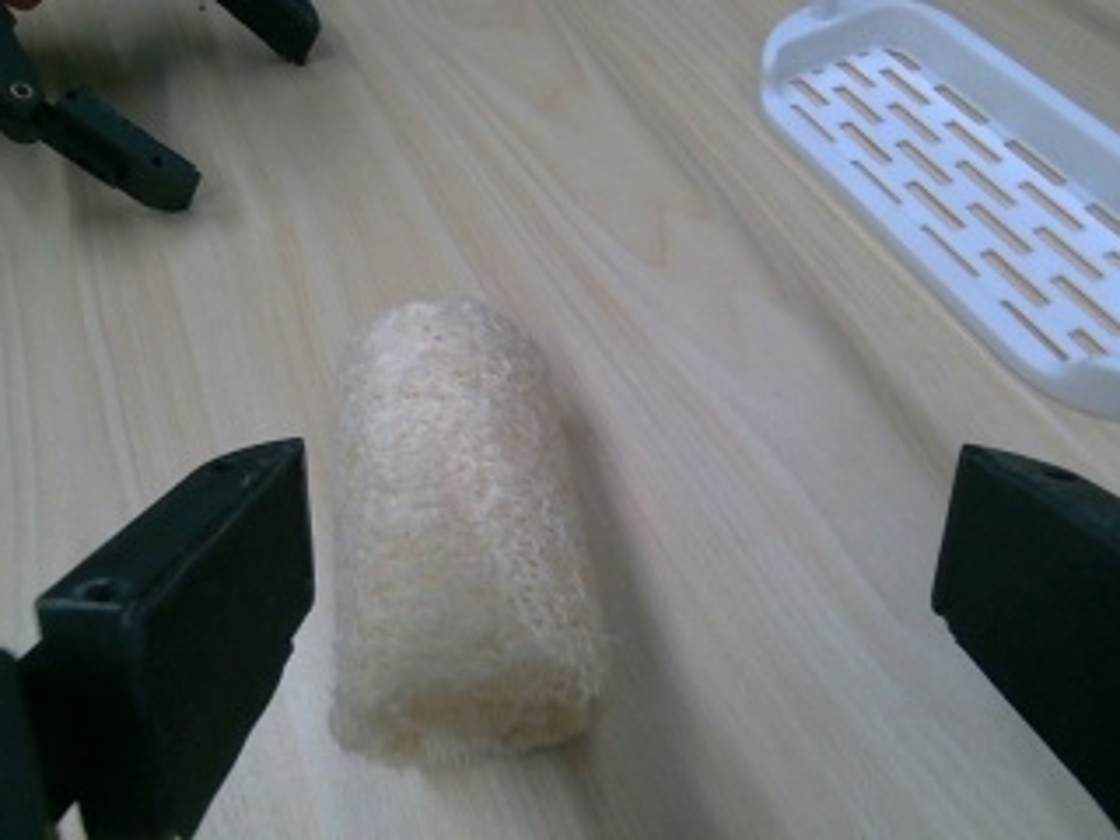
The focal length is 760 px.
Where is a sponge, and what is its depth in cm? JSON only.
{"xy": [470, 652], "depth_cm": 11.5}
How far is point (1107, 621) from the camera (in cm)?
7.0
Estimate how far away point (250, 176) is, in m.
0.256
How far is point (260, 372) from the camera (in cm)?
21.0
